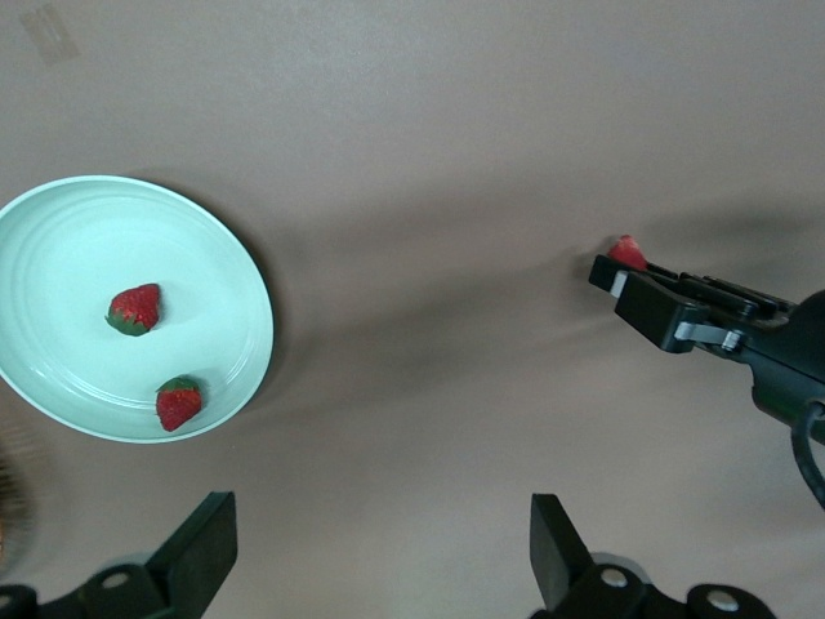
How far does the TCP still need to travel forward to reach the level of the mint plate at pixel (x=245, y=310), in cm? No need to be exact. 21cm
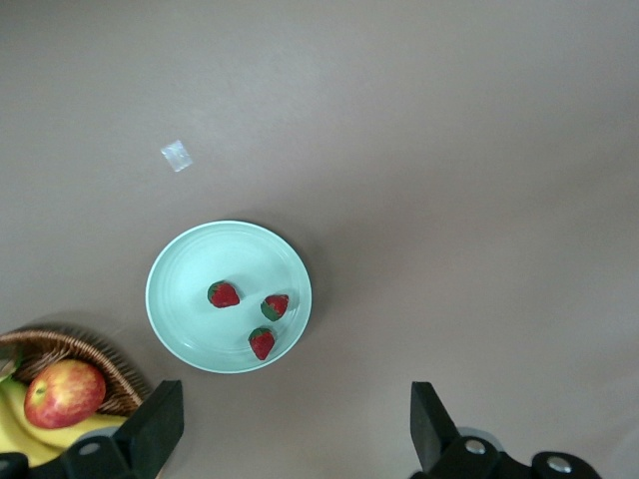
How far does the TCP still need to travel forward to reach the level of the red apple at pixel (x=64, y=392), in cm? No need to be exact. 24cm
